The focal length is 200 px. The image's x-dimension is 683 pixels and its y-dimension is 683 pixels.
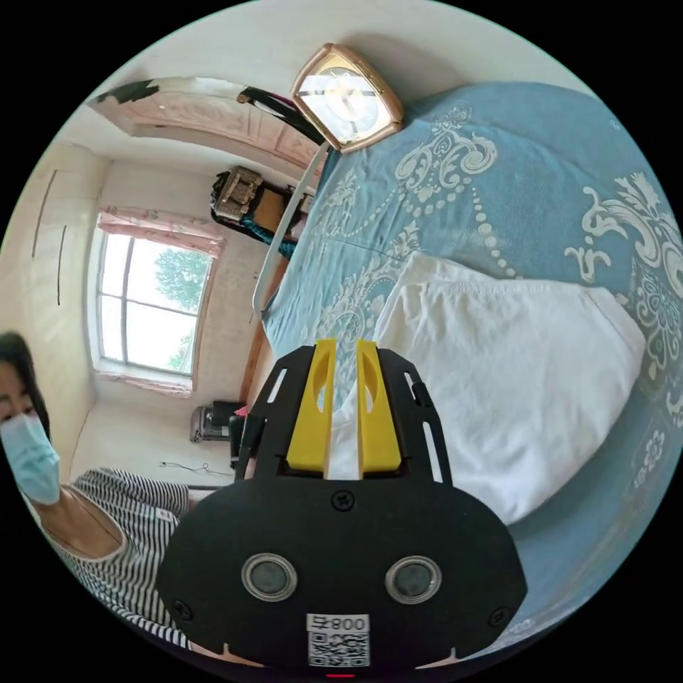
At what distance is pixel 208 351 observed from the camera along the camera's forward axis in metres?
3.269

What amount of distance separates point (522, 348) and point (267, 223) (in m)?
2.655

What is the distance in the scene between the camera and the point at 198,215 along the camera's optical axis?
2052 millimetres

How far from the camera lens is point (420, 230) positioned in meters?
0.321

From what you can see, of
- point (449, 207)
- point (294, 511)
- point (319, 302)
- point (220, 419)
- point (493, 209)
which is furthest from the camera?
point (220, 419)

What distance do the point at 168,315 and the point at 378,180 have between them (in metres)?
4.003

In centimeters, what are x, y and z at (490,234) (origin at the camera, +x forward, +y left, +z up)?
(21.2, -21.2, 16.0)

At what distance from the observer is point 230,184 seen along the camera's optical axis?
149.5cm

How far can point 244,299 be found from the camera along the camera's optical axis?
3.187 m

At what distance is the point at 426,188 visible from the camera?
313 millimetres

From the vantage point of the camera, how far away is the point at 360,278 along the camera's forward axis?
0.444 meters

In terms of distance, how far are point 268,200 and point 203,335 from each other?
8.414ft

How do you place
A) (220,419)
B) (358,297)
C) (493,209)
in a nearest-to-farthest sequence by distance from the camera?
(493,209) → (358,297) → (220,419)

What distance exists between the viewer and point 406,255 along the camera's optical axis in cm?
34.1

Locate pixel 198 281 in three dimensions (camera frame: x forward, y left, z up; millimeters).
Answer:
(2719, 2441, 1087)

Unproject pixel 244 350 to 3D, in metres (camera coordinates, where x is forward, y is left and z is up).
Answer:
(3.629, 1.958, -0.085)

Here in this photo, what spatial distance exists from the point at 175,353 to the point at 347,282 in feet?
13.942

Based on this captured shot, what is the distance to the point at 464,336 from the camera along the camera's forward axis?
0.227m

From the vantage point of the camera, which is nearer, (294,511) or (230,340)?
(294,511)

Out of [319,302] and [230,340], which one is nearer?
[319,302]

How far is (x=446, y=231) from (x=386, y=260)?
5.42 inches

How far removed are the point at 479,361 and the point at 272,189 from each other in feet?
9.156

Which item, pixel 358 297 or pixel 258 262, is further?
pixel 258 262
